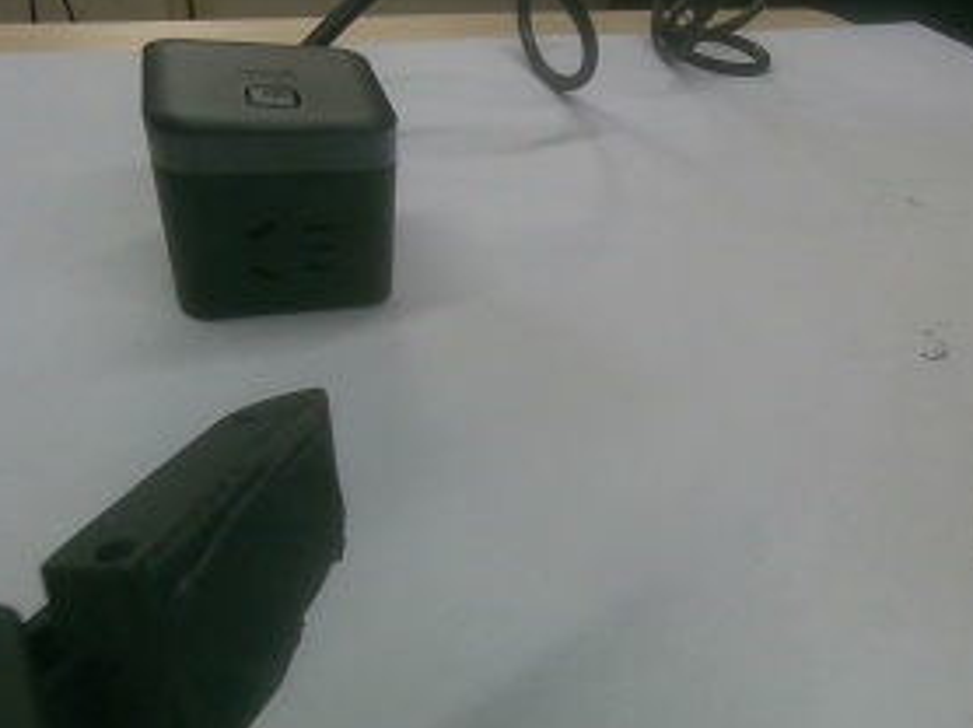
Not the length, the width: how wide is the socket cube?
Roughly 0.057 m
What's the range from the camera to the socket cube?
Roughly 0.191 m
